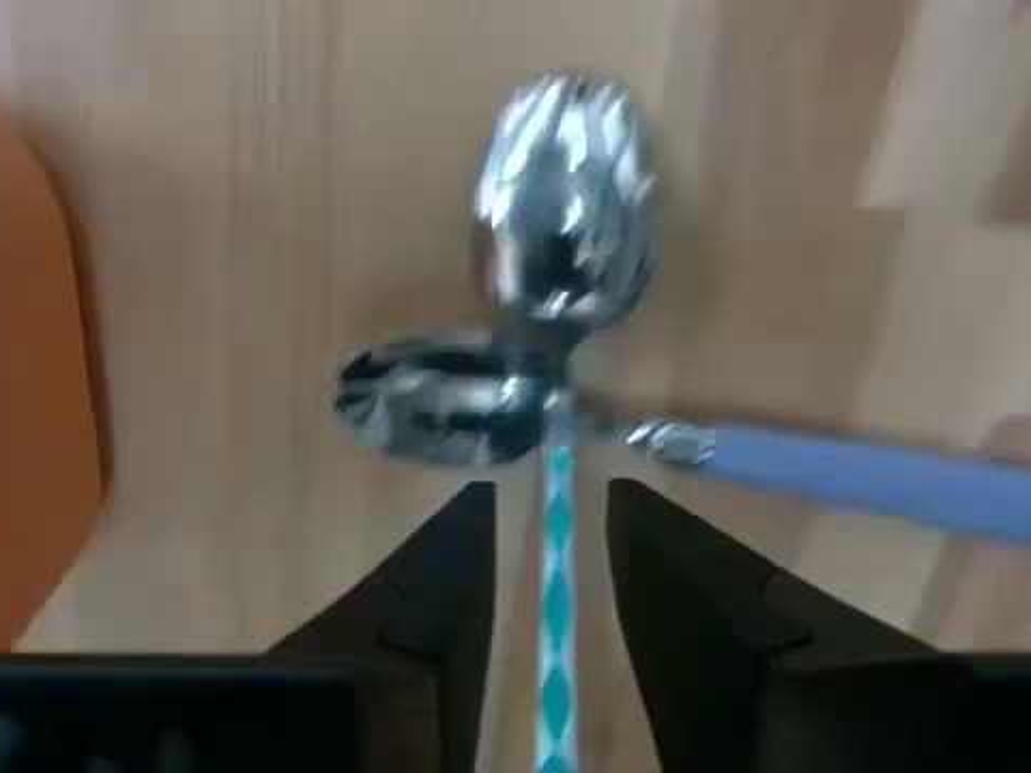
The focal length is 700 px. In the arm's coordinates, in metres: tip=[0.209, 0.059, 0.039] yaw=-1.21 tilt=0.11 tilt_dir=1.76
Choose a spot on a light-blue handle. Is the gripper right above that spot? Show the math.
Light-blue handle: pixel (986, 497)
Spot straight below the gripper: (566, 415)
Error right in the picture ≈ 0.092 m
Error up in the picture ≈ -0.018 m
Picture right, in the arm's axes = (cos(yaw), sin(yaw)) = (cos(-1.21), sin(-1.21)) = (0.353, -0.936)
Picture up, in the arm's axes = (-sin(yaw), cos(yaw)) = (0.936, 0.353)
Move = error right × picture right + error up × picture up = 0.092 × (0.353, -0.936) + (-0.018) × (0.936, 0.353) = (0.016, -0.092) m
New position = tip + move = (0.209, 0.059) + (0.016, -0.092) = (0.225, -0.033) m
Length of the move = √(0.016² + (-0.092)²) = 0.093 m
Lined up (within 0.02 m)? 0.093 ≥ 0.02, so no
